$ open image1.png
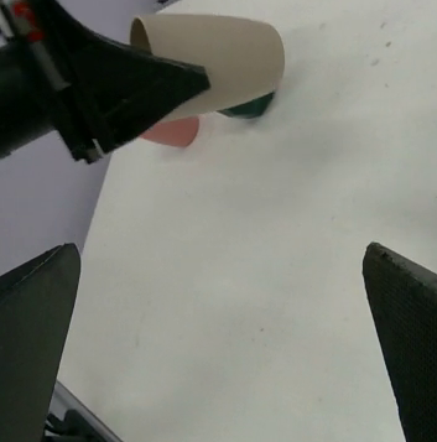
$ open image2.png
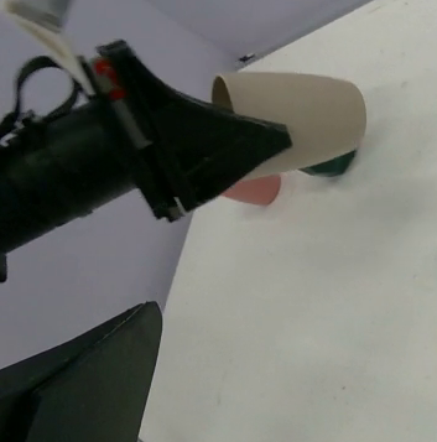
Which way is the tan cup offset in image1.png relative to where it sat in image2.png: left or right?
left
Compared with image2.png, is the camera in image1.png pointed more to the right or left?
right
